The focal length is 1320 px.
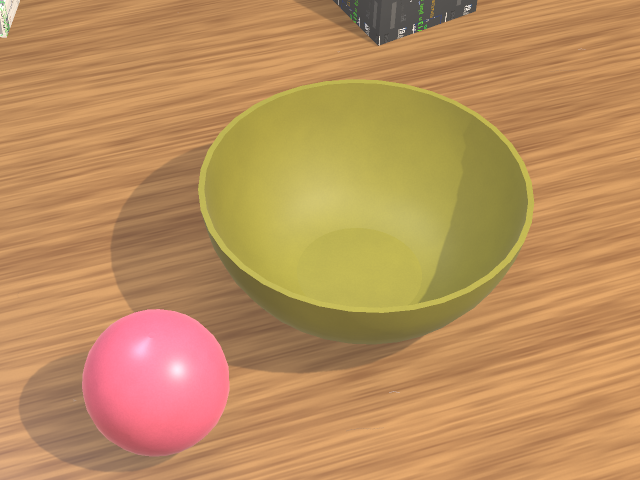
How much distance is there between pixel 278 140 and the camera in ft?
2.316

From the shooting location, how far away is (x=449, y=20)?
855 millimetres

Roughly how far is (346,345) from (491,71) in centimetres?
24.0

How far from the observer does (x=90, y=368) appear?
0.586 meters

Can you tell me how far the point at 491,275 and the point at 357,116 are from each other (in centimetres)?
14.6

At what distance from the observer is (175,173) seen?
29.48 inches

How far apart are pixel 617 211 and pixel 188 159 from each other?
24.4cm

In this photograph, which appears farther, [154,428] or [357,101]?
[357,101]

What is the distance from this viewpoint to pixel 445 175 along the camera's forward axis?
2.330 ft

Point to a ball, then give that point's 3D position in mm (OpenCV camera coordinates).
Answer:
(155, 382), at (-71, 61, 571)

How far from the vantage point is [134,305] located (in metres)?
0.679

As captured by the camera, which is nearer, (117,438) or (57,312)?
(117,438)

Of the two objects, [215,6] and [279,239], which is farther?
[215,6]

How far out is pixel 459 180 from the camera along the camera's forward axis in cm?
70.5

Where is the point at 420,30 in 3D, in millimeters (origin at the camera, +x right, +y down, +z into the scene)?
(64, -134, 846)

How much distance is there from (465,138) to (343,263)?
0.302ft

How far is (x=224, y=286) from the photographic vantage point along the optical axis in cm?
69.0

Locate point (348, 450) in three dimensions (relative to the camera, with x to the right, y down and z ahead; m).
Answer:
(0.013, 0.099, 0.621)
